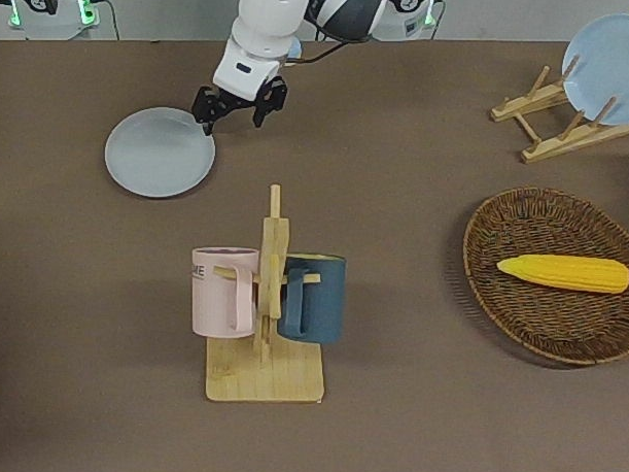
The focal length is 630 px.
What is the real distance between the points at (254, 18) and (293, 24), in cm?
5.3
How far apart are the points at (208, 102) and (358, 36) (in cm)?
24.3
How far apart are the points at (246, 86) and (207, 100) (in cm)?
11.1
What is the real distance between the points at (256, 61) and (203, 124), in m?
0.19
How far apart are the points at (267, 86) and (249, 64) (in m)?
0.08
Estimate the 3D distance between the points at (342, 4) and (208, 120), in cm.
28.4
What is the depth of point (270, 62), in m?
0.88
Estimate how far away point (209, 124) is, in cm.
101.5
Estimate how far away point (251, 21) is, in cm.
82.8
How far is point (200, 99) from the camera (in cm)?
97.8
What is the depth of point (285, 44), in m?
0.87
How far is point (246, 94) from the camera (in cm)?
86.5
